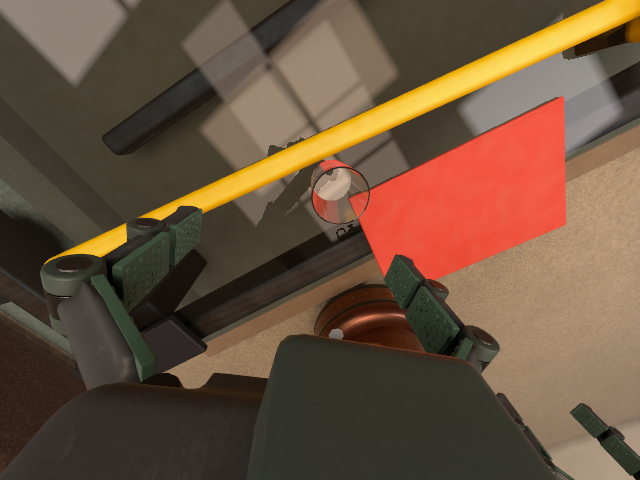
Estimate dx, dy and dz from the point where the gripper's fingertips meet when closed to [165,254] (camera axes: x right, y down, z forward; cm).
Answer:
(-6.4, 0.2, -5.3)

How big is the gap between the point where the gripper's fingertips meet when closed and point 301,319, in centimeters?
102.3

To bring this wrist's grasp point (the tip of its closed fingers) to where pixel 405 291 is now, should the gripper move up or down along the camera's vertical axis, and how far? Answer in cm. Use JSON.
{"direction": "down", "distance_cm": 2.8}

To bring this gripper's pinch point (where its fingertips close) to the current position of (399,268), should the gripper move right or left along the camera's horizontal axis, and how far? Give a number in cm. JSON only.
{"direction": "right", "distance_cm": 6.9}

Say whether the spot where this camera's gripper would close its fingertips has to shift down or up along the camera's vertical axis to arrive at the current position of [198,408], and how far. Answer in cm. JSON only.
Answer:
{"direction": "down", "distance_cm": 2.3}

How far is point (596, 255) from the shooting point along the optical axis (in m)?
1.088

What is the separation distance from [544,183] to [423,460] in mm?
568

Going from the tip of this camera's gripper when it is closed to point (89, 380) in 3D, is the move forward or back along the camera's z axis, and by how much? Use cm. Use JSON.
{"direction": "back", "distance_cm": 11.0}

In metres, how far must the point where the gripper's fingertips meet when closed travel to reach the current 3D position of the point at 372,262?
0.860

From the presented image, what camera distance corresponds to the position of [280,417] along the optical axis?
2.3cm

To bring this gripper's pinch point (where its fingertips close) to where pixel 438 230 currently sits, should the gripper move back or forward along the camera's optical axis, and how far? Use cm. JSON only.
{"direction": "forward", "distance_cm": 27.3}

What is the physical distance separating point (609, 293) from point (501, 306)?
0.560 m

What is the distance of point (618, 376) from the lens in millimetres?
1514

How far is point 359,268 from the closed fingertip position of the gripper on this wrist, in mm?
858

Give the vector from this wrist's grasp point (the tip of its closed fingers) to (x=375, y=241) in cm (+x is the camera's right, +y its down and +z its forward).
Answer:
(11.7, -0.3, 27.3)

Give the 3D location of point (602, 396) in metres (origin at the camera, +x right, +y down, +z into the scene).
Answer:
(1.904, 1.055, 1.601)

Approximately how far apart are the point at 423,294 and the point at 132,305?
14.5 cm

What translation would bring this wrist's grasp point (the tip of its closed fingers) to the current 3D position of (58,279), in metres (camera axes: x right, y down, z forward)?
(-0.070, 0.007, -0.096)

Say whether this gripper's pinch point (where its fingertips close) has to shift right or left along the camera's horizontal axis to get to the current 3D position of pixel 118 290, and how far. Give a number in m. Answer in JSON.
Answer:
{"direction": "left", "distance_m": 0.065}

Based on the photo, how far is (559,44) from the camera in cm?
31.6
